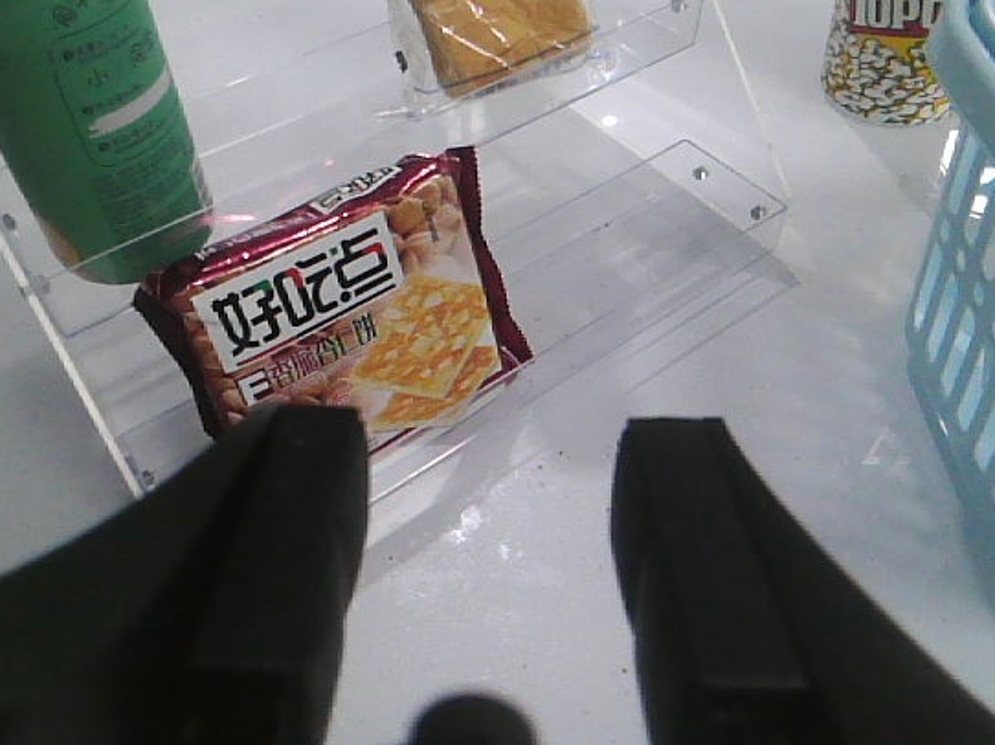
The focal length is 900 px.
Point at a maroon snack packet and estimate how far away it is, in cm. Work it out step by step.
Pixel: (360, 300)
Edge pixels: (195, 397), (492, 259)
Span in the image = sqrt((492 - 195)^2 + (397 - 259)^2) = 327 px
Real span: about 13.6 cm
Distance = focal length * real span / span in the image = 900 * 13.6 / 327 = 37.4 cm
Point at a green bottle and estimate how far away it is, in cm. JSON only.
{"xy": [43, 11], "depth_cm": 28.2}
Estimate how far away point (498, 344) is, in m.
0.42
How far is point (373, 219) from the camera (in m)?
0.35
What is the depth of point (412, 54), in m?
0.41
